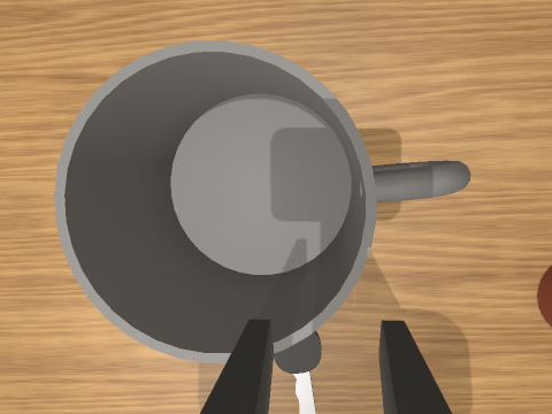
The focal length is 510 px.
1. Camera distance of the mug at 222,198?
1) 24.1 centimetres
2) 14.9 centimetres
1
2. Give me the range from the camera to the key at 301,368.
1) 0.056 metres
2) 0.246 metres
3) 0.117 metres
2
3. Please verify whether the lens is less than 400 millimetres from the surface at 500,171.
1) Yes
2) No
1
